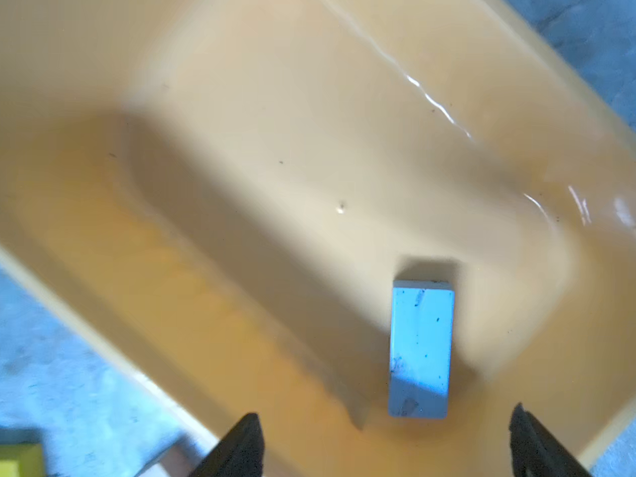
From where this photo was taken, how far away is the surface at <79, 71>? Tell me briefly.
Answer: 16.9 centimeters, roughly.
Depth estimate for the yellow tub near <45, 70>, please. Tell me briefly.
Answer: About 15.9 centimeters.
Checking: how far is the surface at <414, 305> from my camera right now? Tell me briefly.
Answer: Looks like 14.9 centimeters.
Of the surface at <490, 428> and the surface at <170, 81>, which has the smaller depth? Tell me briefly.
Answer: The surface at <490, 428> is in front.
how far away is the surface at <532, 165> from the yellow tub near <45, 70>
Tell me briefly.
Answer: 20.4 centimeters or so.
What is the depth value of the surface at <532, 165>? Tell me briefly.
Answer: It's roughly 13.4 centimeters from the lens.
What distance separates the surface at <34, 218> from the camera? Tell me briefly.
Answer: Close to 14.6 centimeters.
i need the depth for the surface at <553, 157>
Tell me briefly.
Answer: It's roughly 11.9 centimeters from the lens.
